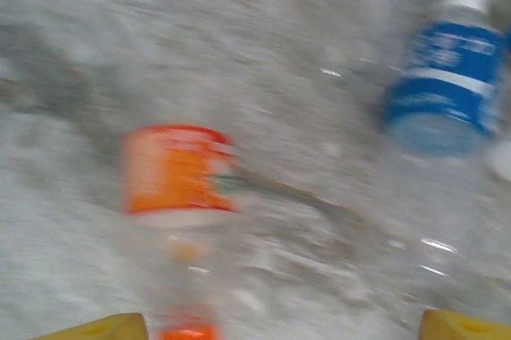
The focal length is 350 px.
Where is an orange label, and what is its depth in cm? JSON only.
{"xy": [179, 165], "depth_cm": 16.6}
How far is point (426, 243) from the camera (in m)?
0.24
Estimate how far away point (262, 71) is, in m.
0.25
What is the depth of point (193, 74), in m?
0.24
